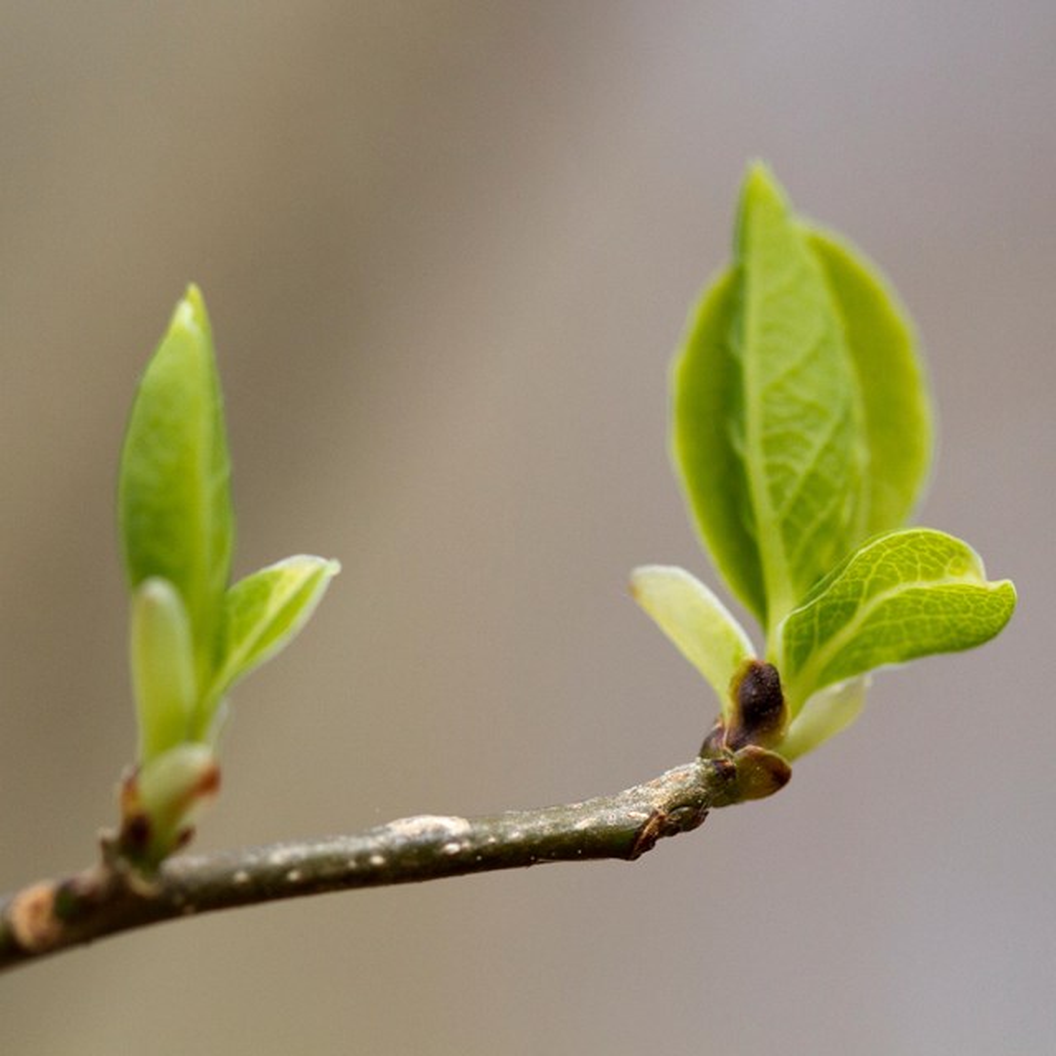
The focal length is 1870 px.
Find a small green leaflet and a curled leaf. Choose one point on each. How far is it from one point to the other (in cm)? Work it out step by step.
Small green leaflet: pixel (195, 550), depth ≈ 9.2 cm
Curled leaf: pixel (180, 477), depth ≈ 9.1 cm
Gap in the image plane ≈ 0.4 cm
Depth gap = 9.2 - 9.1 = 0.1 cm
Straight-line distance = √(gap in the image plane² + depth gap²) = √(0.4² + 0.1²) = 0.4 cm
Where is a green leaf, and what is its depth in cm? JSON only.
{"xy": [773, 413], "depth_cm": 11.5}
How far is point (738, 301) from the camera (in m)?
0.12
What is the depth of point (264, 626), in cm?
9.7
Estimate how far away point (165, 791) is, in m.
0.09
